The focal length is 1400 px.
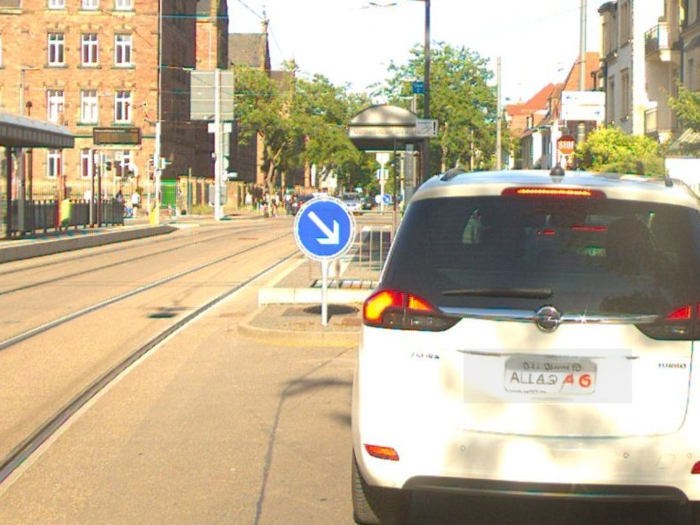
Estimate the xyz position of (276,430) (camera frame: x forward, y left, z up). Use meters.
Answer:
(9.40, 0.48, -1.05)

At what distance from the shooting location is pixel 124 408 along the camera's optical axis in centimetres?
1032

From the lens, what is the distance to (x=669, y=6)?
213 feet

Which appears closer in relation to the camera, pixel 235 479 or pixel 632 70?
pixel 235 479

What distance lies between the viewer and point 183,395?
10852 mm

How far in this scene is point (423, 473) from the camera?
5805 millimetres

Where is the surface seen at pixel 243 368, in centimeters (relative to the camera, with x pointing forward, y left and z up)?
(1260, 93, -89)

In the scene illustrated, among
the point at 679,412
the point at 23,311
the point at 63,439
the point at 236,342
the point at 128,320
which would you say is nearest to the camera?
the point at 679,412

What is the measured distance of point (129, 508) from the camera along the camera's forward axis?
713 cm

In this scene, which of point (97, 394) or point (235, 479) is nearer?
point (235, 479)

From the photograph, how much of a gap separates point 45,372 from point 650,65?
186 feet

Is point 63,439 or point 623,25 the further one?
point 623,25

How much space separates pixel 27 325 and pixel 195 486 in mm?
9708

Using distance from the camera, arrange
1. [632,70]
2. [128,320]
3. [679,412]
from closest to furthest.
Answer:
[679,412] < [128,320] < [632,70]

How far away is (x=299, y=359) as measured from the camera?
1311cm

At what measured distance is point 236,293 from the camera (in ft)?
71.7

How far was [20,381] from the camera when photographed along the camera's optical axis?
469 inches

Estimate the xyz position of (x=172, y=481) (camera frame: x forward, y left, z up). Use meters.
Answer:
(7.68, 0.93, -1.11)

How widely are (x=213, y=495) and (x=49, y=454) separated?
169 cm

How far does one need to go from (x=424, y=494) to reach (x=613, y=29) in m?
69.5

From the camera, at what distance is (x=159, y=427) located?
946 cm

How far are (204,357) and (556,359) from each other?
786cm

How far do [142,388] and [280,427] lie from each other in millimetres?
2241
